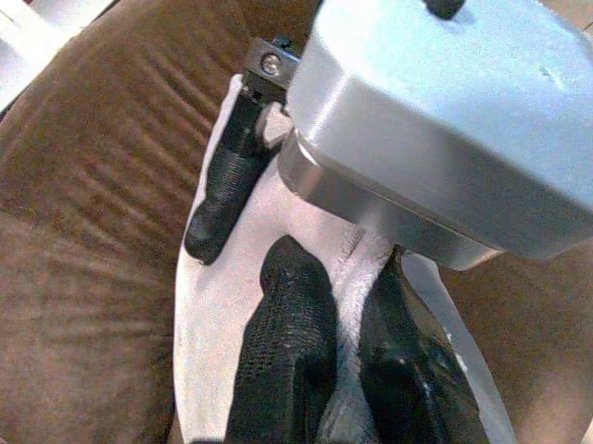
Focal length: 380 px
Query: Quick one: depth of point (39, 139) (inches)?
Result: I'd estimate 20.6 inches.
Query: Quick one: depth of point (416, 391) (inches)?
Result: I'd estimate 2.2 inches.
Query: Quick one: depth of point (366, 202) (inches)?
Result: I'd estimate 2.3 inches.
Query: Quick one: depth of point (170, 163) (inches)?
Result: I'd estimate 22.1 inches.
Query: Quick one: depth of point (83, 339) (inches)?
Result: I'd estimate 20.5 inches.
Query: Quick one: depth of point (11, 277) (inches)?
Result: I'd estimate 19.5 inches.
